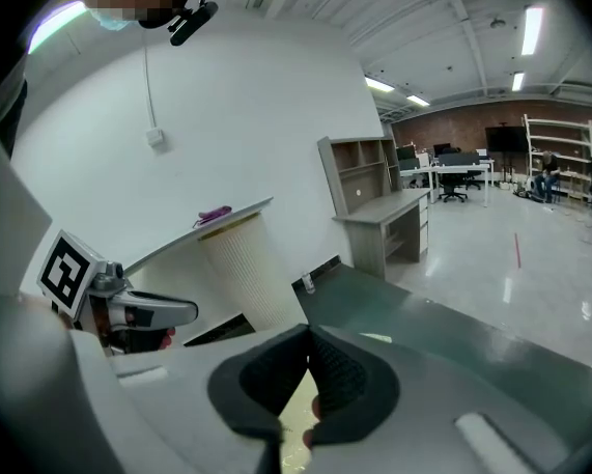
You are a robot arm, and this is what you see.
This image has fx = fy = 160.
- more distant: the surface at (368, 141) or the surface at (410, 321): the surface at (368, 141)
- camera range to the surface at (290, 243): 1.14 metres
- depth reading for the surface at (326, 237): 1.27 metres
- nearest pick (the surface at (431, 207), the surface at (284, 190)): the surface at (284, 190)
